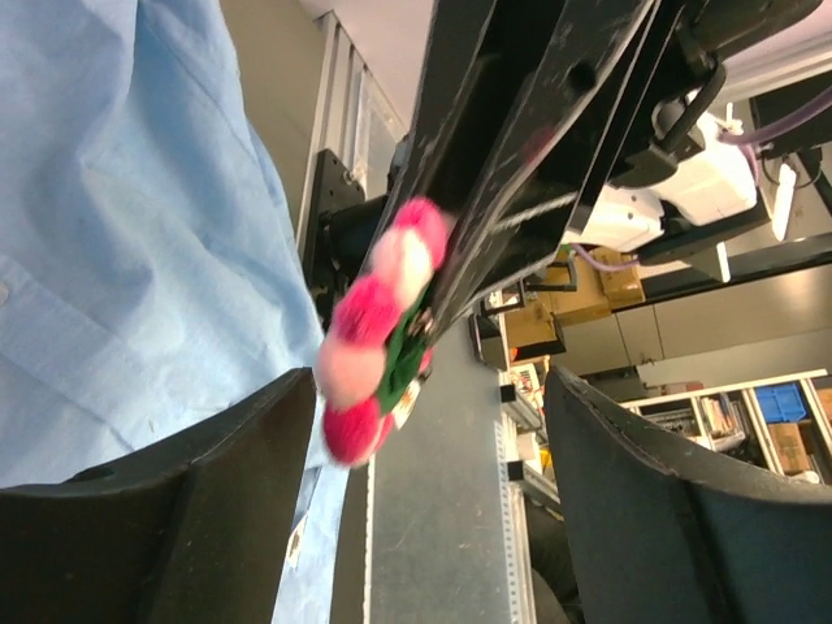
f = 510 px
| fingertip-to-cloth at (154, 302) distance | 146 mm |
